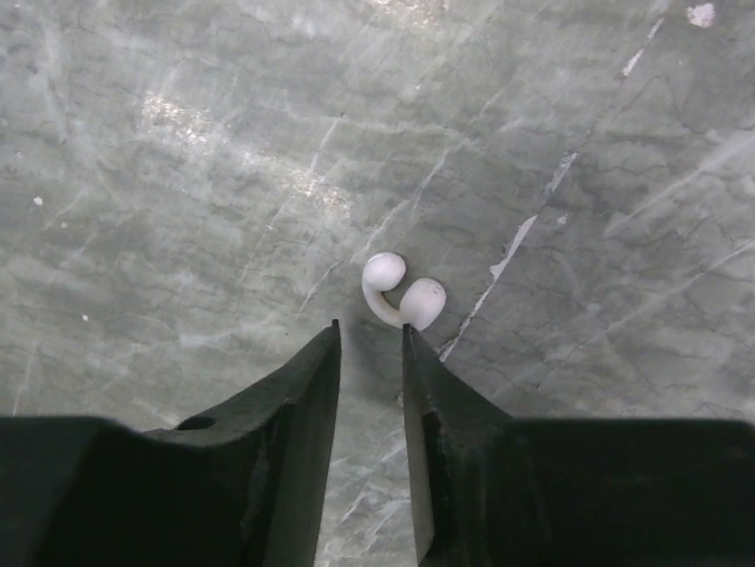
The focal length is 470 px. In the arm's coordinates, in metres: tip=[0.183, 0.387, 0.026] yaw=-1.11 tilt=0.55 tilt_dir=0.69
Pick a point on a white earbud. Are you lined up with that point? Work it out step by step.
White earbud: at (422, 301)
Spot straight below the gripper: (375, 323)
Gap right in the image ≈ 0.017 m
Gap up in the image ≈ 0.011 m
Image right, in the arm's axes = (cos(yaw), sin(yaw)) = (cos(-1.11), sin(-1.11)) = (0.445, -0.896)
Image up, in the arm's axes = (-sin(yaw), cos(yaw)) = (0.896, 0.445)
Move = gap right × image right + gap up × image up = 0.017 × (0.445, -0.896) + 0.011 × (0.896, 0.445) = (0.017, -0.010) m
Target = tip + move = (0.183, 0.387) + (0.017, -0.010) = (0.200, 0.377) m
Distance to move = √(0.017² + (-0.010)²) = 0.01972 m
Lined up (within 0.02 m)? 0.01972 < 0.02, so yes
